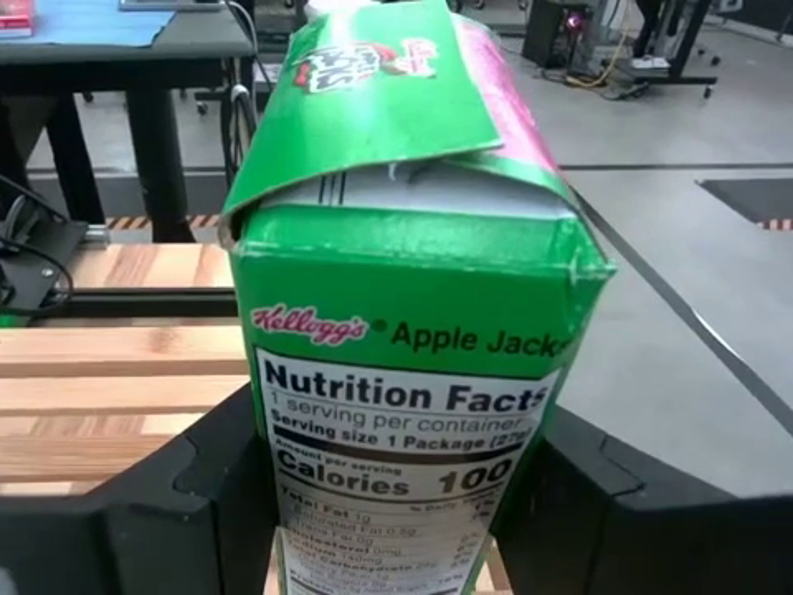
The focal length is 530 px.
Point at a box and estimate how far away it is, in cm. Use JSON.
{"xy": [422, 266], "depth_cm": 5.5}
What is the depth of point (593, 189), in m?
2.485
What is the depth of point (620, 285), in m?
1.910
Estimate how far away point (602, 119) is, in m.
3.195
